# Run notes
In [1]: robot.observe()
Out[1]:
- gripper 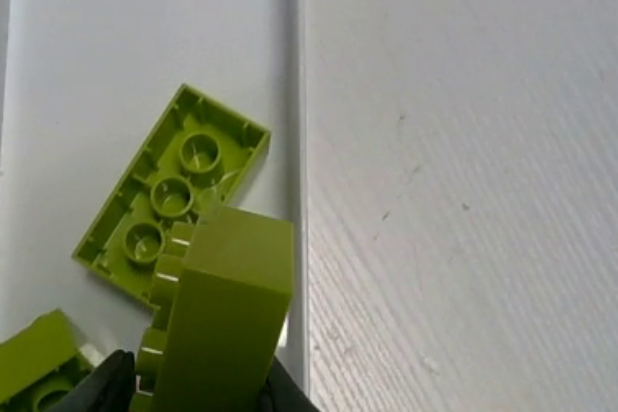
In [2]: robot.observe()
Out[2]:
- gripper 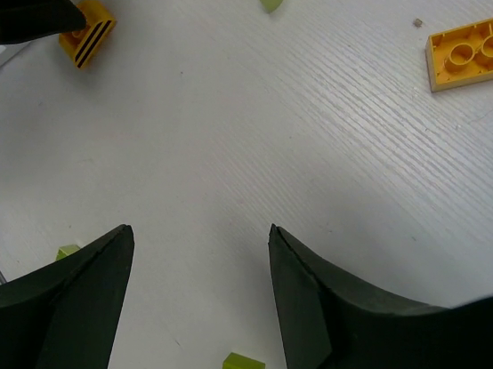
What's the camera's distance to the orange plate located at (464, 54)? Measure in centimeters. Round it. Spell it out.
twenty-two centimetres

